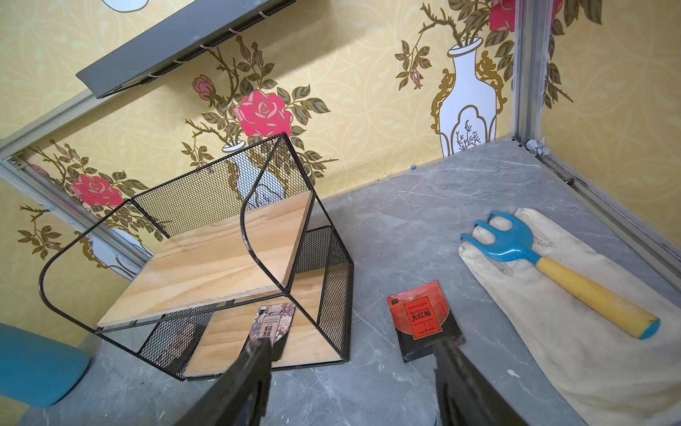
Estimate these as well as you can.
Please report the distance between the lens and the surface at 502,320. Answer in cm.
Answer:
29.3 centimeters
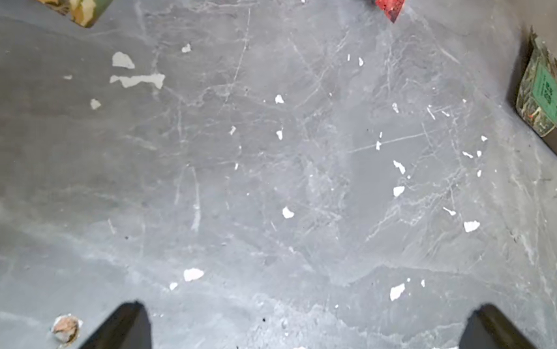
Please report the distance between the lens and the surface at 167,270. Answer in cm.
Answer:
20.6 centimeters
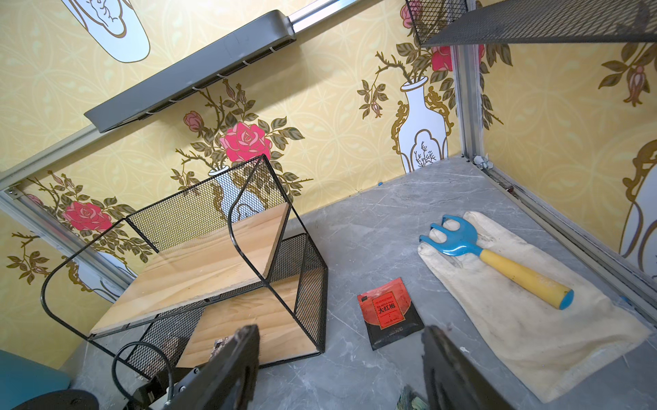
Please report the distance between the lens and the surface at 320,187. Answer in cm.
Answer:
67.6 centimeters
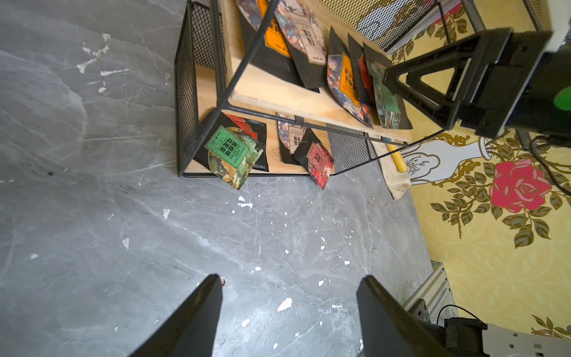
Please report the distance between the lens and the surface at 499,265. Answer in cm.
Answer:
55.8 centimeters
